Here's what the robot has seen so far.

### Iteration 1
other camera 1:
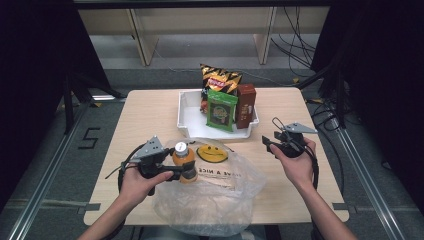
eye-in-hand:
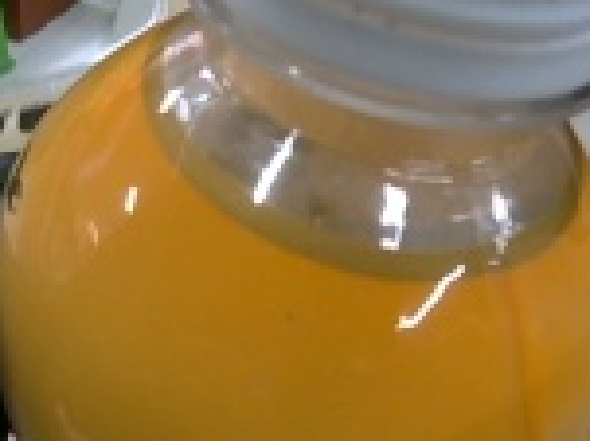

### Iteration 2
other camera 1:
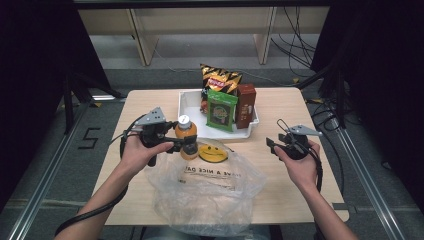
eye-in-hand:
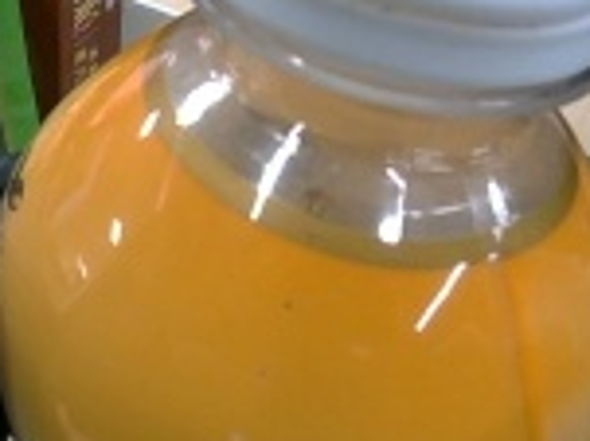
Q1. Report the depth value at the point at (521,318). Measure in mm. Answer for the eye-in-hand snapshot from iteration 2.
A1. From where the picture was taken, the point at (521,318) is about 69 mm away.

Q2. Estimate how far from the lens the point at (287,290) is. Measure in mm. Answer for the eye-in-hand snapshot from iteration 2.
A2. Judging by eye, the point at (287,290) is 65 mm from the camera.

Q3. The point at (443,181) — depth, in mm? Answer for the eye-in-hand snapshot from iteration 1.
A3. The point at (443,181) sits 66 mm from the camera.

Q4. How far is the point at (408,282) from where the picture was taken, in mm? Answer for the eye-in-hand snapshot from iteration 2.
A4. The estimated depth of the point at (408,282) from the camera is 66 mm.

